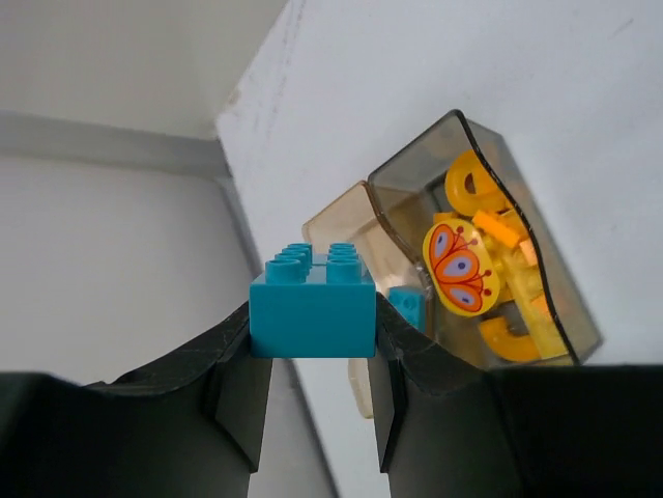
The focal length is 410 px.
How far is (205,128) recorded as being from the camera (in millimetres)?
576

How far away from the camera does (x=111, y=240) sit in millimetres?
506

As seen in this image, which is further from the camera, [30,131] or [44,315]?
[30,131]

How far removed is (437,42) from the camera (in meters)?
0.313

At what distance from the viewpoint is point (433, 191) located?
1.053ft

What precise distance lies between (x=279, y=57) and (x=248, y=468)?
1.485 feet

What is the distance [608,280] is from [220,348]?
240mm

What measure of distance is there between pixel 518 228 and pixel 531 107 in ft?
0.278

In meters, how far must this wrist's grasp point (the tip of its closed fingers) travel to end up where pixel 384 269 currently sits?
0.217

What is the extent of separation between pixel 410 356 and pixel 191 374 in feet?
0.143

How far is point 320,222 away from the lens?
335mm

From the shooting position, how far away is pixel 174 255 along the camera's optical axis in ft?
1.814

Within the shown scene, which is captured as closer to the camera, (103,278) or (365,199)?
(365,199)

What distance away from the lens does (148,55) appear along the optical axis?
43.8 centimetres

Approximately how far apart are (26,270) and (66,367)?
11.6 cm

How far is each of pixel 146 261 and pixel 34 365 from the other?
0.171m

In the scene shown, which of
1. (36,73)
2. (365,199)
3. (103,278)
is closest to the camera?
(365,199)

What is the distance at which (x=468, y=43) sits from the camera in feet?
0.968

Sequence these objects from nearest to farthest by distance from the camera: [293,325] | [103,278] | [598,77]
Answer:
[293,325] < [598,77] < [103,278]

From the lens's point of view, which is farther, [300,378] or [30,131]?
[30,131]

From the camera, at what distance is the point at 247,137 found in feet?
1.680

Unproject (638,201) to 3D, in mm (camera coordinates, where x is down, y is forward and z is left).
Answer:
(-30, 227, -172)

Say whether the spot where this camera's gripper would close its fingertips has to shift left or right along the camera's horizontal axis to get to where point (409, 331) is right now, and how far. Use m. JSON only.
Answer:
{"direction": "right", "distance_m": 0.025}

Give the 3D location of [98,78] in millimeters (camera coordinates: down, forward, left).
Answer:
(-194, 441, 259)

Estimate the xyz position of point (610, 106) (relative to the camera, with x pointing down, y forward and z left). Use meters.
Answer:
(-0.087, 0.235, -0.162)

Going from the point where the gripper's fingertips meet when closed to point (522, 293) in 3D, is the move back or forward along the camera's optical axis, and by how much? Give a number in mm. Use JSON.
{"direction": "forward", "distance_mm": 104}

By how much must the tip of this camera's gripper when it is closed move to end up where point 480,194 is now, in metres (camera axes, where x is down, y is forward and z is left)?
(-0.058, 0.132, -0.107)
